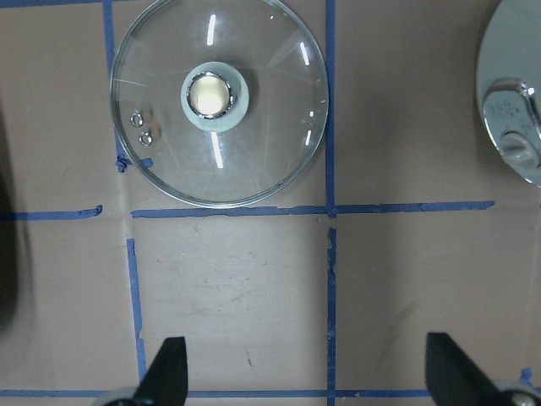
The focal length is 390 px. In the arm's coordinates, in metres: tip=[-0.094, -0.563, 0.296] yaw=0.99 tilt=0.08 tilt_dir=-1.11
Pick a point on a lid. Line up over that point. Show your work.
Lid: at (254, 152)
Spot straight below the gripper: (294, 208)
Error right in the picture: about -0.046 m
Error up in the picture: about 0.064 m
Picture right, in the arm's axes = (cos(yaw), sin(yaw)) = (cos(0.99), sin(0.99)) = (0.549, 0.836)
Picture up, in the arm's axes = (-sin(yaw), cos(yaw)) = (-0.836, 0.549)
Move = error right * picture right + error up * picture up = -0.046 * (0.549, 0.836) + 0.064 * (-0.836, 0.549) = (-0.079, -0.003) m
Target = tip + move = (-0.094, -0.563) + (-0.079, -0.003) = (-0.173, -0.566) m
Distance to move = sqrt((-0.079)^2 + (-0.003)^2) = 0.079 m
Lined up to begin with (within 0.02 m)? 0.079 >= 0.02, so no
